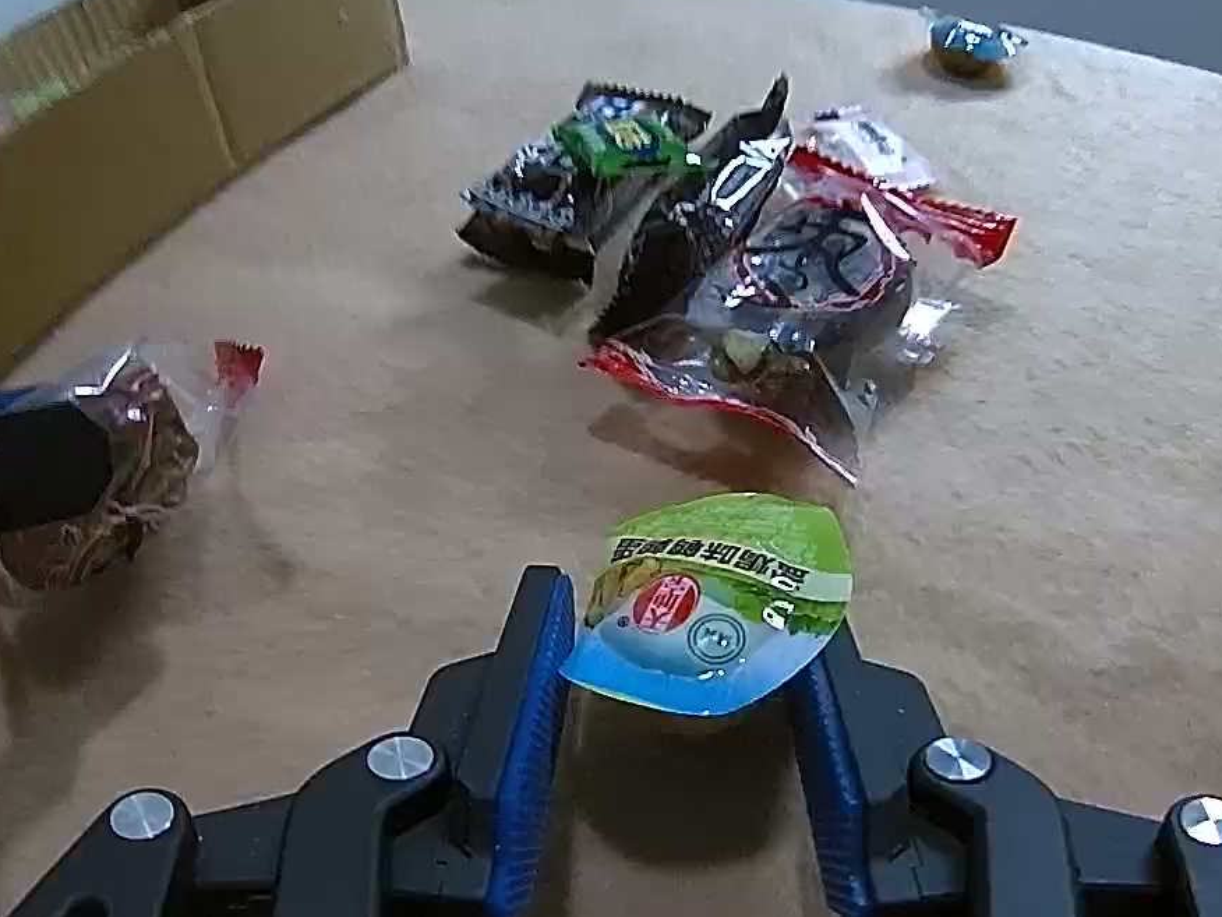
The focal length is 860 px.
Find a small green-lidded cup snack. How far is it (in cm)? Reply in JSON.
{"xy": [717, 598], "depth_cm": 10.7}
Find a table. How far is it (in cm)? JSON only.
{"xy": [1219, 473], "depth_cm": 14.9}
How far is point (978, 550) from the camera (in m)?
0.143
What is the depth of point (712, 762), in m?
0.119
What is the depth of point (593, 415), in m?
0.175
